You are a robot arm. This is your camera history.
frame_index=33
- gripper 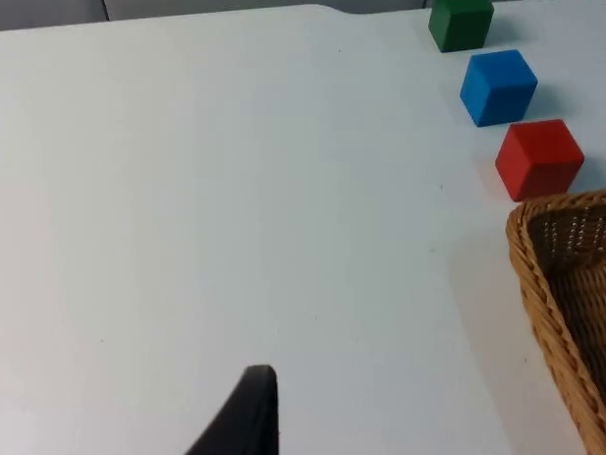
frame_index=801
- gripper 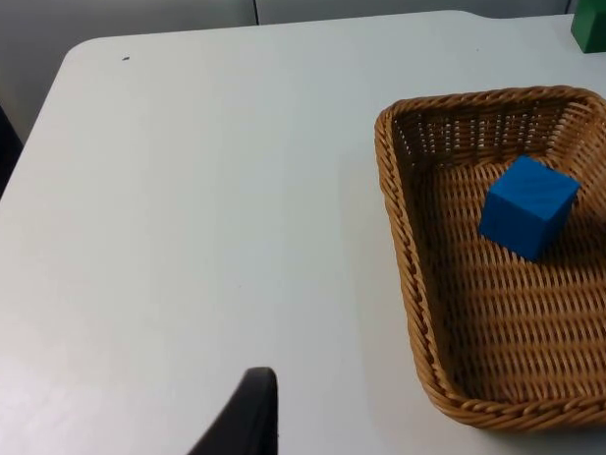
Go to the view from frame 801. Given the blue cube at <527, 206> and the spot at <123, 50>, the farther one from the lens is the spot at <123, 50>.
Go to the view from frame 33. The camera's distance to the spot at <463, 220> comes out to 53 centimeters.
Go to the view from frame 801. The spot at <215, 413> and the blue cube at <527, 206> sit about 27 centimeters from each other.
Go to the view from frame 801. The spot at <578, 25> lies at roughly 67 centimeters from the camera.
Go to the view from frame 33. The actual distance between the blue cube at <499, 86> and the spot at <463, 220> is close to 14 centimeters.
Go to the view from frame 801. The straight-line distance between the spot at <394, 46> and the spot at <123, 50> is 33 centimeters.
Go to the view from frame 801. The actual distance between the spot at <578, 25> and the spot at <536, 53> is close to 6 centimeters.
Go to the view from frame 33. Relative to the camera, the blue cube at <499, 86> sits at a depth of 57 centimeters.
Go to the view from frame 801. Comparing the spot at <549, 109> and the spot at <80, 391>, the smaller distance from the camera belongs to the spot at <80, 391>.
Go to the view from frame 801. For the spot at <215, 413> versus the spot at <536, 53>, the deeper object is the spot at <536, 53>.
